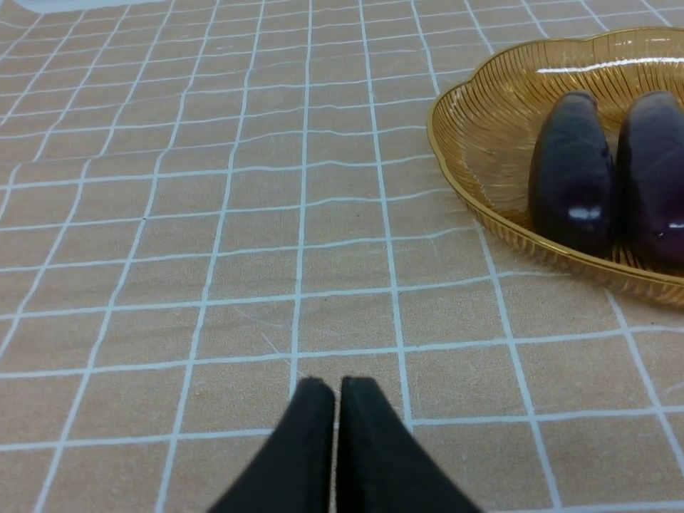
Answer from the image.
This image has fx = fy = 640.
The spot at (322, 461) or the spot at (12, 486), farther from camera? Answer in a sentence.
=> Of the spot at (322, 461) and the spot at (12, 486), the one sitting further away is the spot at (12, 486).
What's the straight distance from the amber plate at pixel (483, 127) over to the spot at (676, 436)? In cm, please. Round it. Answer in a sentence. If it isn't there, say "absent".
=> The distance of the amber plate at pixel (483, 127) from the spot at (676, 436) is about 22 centimetres.
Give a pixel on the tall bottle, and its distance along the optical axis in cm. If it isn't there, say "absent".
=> absent
